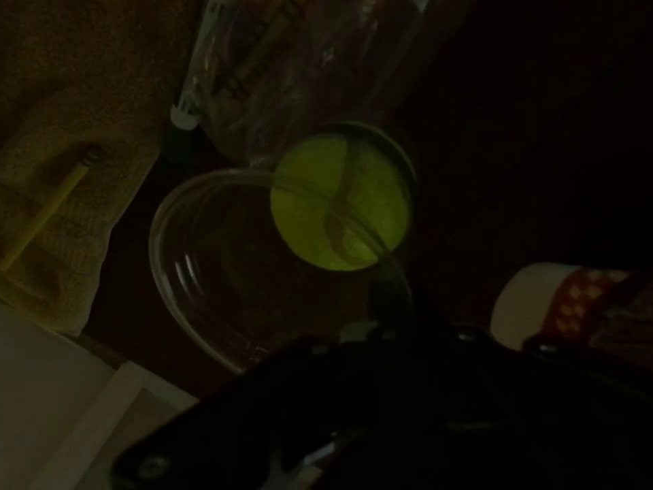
<question>Depth reading at the brown towel at pixel <43, 102>?</question>
<answer>Somewhere near 31.0 centimeters.</answer>
<question>How much distance lies between the marker at pixel <186, 109> and the pencil at pixel <46, 214>, point to point?</question>
<answer>It comes to 15.7 centimeters.</answer>
<question>The marker at pixel <186, 109> — depth?</question>
<answer>Around 28.4 centimeters.</answer>
<question>What's the z-distance of the pencil at pixel <46, 214> from the camera?</question>
<answer>Looks like 36.0 centimeters.</answer>
<question>What depth would a depth sensor at the camera report for the point at <96, 401>?</question>
<answer>I'd say 168.0 centimeters.</answer>
<question>Estimate the camera's range to the point at <93, 47>.</question>
<answer>It's roughly 28.3 centimeters from the lens.</answer>
<question>Can you estimate how far the brown towel at pixel <43, 102> is from the point at <126, 160>?</question>
<answer>Just about 5.9 centimeters.</answer>
